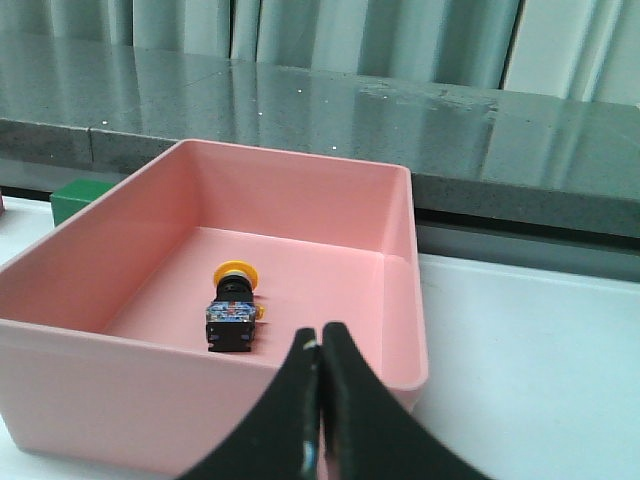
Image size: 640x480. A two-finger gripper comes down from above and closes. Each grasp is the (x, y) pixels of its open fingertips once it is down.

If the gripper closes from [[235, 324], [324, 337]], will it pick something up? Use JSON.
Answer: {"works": false, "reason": "finger_hits_object"}

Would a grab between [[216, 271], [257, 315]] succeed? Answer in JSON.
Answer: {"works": false, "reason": "finger_hits_object"}

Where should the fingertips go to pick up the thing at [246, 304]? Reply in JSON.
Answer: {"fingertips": [[200, 312], [265, 313]]}

